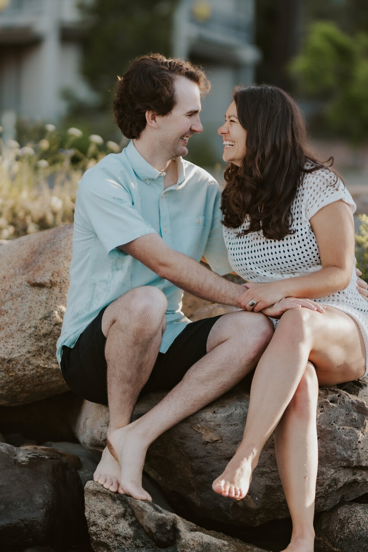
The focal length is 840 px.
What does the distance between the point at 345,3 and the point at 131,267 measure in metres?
23.2

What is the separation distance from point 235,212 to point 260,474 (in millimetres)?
1103

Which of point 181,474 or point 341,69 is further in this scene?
point 341,69

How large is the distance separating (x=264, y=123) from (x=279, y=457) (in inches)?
53.0

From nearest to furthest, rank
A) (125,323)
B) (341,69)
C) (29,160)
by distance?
(125,323), (29,160), (341,69)

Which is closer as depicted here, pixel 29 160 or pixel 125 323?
pixel 125 323

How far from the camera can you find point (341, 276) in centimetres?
333

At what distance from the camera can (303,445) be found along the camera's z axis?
3.10 meters

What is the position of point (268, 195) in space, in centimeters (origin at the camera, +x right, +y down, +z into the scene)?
(35, -33, 343)

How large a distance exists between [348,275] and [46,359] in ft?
5.13

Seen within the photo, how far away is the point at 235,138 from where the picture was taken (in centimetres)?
350

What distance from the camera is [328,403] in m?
3.44

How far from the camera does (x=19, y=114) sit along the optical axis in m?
22.7

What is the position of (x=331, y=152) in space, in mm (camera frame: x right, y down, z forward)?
(4118, -3441, 23094)

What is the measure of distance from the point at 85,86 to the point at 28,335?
18.8 metres

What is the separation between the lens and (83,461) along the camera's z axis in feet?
13.2

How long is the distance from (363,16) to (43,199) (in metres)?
20.1

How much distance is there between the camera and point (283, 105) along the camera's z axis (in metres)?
3.45

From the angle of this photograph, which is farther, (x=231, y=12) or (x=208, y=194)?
(x=231, y=12)

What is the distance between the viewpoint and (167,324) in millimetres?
3569

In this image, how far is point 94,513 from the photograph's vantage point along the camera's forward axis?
10.8 feet

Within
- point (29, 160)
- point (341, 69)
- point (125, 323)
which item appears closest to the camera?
point (125, 323)

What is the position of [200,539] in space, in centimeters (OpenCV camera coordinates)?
(6, 99, 316)
